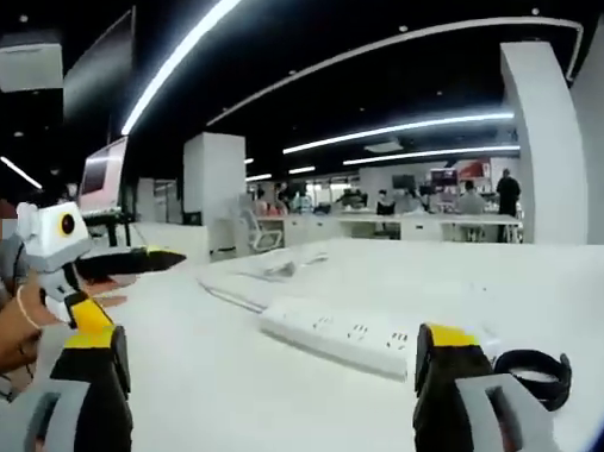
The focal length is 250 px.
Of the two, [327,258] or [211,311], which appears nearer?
[211,311]

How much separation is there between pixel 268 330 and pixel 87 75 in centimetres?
106.7

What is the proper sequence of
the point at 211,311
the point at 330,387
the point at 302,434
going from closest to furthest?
the point at 302,434, the point at 330,387, the point at 211,311

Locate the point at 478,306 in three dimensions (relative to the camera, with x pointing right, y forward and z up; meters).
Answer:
(0.282, 0.311, -0.126)

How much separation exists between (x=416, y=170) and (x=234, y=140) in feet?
12.604

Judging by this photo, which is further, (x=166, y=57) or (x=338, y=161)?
(x=338, y=161)

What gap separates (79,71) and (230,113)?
398.7cm

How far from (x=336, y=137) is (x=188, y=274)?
4798 millimetres

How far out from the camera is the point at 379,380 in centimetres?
19.7

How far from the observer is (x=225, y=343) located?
10.91 inches

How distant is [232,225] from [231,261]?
152.70 inches

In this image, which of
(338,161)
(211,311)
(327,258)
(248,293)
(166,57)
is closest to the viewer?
(211,311)

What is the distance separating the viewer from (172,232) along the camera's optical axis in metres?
1.994

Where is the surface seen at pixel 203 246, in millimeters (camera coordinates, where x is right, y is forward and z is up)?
(-891, 2156, -193)

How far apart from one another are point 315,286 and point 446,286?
0.268 meters

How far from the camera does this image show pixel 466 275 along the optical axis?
473 millimetres

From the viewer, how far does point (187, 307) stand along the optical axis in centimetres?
38.4

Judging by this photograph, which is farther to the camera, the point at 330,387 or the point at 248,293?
the point at 248,293

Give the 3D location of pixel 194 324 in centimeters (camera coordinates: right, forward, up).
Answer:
(-15.3, 32.4, -14.6)

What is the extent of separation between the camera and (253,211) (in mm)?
3817

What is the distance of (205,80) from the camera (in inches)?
120.64

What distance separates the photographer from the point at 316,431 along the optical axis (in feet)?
0.460

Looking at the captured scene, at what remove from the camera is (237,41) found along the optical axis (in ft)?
7.550
